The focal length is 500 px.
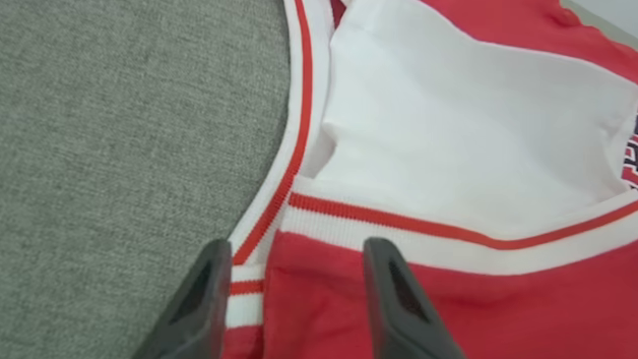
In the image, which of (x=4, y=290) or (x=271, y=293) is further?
(x=271, y=293)

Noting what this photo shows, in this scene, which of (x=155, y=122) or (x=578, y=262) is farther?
(x=578, y=262)

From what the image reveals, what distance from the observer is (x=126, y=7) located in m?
0.16

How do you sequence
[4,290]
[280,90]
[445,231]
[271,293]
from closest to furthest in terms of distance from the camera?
[4,290]
[271,293]
[445,231]
[280,90]

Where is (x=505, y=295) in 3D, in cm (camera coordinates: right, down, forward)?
(5.8, 3.6, 15.6)

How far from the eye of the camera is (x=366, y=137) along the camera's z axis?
16.3cm

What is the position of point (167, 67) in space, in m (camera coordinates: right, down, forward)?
(-0.047, -0.035, 0.153)

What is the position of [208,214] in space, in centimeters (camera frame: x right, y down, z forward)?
(-3.0, 0.9, 13.3)

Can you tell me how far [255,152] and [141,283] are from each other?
0.174ft

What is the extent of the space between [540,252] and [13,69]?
6.63 inches

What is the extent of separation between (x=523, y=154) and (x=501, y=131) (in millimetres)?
12

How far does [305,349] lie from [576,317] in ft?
0.32

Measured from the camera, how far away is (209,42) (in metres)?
0.17

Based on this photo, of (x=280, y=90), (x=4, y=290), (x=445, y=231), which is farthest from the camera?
(x=280, y=90)

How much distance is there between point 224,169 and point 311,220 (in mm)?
33

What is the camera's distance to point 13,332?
0.10 m

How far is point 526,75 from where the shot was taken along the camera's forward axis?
0.648 feet

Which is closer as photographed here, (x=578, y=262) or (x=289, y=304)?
(x=289, y=304)

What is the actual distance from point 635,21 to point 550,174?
61.9cm

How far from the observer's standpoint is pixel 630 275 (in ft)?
0.61

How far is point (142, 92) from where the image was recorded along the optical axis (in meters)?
0.14

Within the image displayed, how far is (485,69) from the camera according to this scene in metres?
0.20

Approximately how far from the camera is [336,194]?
0.430ft
